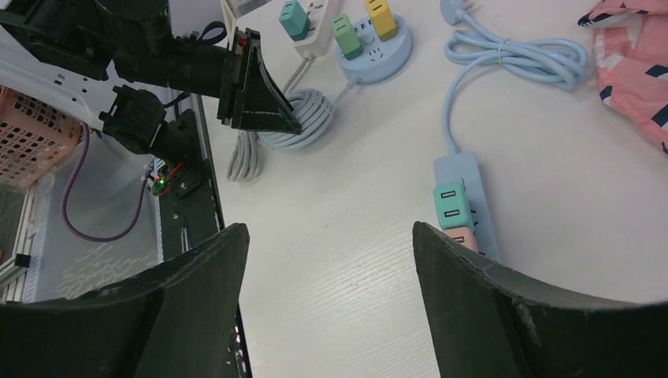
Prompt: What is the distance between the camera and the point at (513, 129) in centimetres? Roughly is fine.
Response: About 37 centimetres

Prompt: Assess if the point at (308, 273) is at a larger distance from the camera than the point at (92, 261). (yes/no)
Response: No

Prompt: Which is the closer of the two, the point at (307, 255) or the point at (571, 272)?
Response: The point at (571, 272)

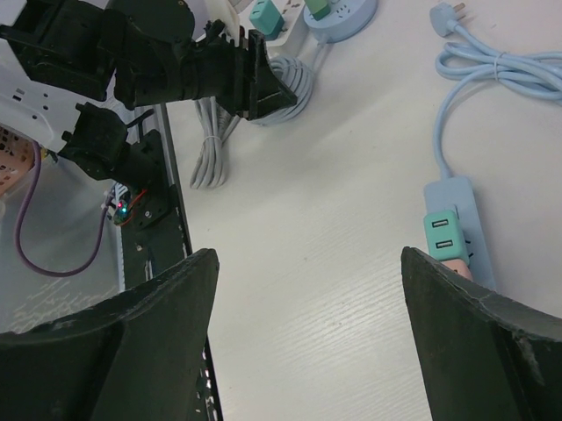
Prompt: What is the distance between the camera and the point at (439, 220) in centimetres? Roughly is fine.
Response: About 29 centimetres

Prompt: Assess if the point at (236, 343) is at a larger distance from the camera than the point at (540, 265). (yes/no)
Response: Yes

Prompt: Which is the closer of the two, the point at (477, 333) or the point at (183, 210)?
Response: The point at (477, 333)

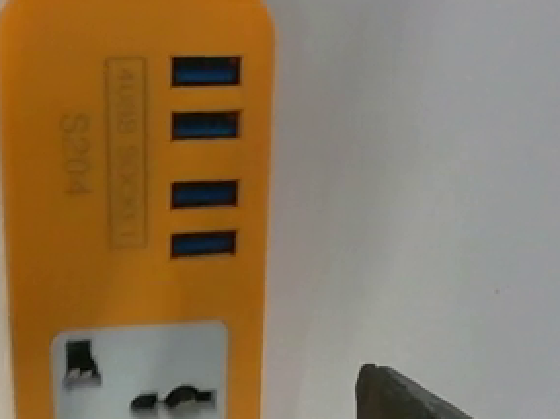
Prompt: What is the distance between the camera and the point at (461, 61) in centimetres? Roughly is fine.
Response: About 20 centimetres

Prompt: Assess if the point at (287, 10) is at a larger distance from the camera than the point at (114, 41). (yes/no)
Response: Yes

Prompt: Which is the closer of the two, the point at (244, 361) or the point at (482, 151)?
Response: The point at (244, 361)

